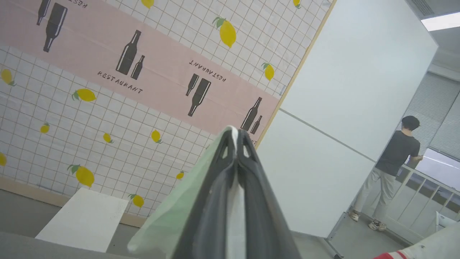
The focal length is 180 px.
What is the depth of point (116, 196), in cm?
82.3
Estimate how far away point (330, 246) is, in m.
1.528
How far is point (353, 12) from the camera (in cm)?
105.8
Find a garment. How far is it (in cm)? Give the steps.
Pixel: (403, 146)
Edges: (389, 174), (410, 136)
Apparent size = √((410 − 389)² + (174 − 136)²) = 43 px
Real size ≈ 58.2 cm
Depth = focal length × real size ÷ apparent size = 180 × 58.2 ÷ 43 = 243.6 cm
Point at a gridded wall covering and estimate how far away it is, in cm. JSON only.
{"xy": [102, 133], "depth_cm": 74.0}
